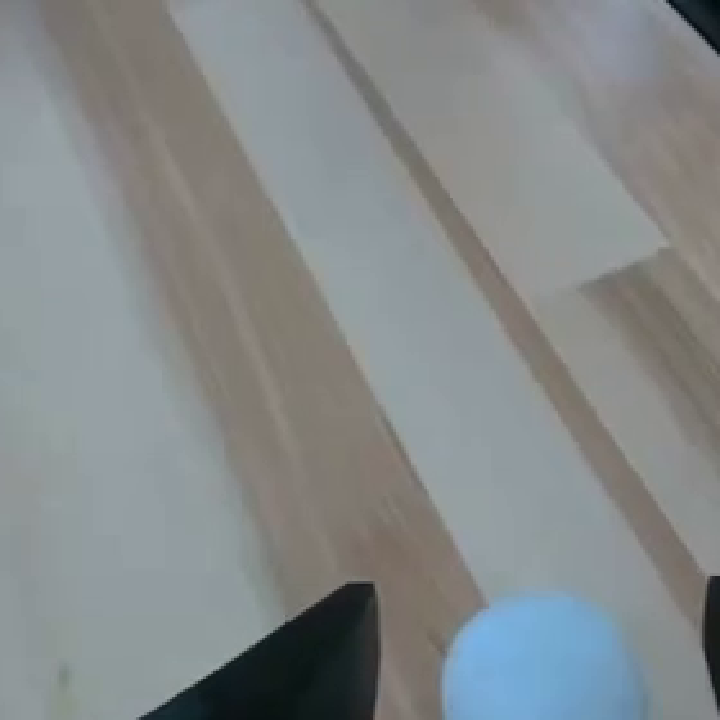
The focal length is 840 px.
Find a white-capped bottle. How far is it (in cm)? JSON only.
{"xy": [546, 700], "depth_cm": 10.6}
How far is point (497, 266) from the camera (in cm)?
21.6
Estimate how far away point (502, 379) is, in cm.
20.0
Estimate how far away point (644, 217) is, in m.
0.222
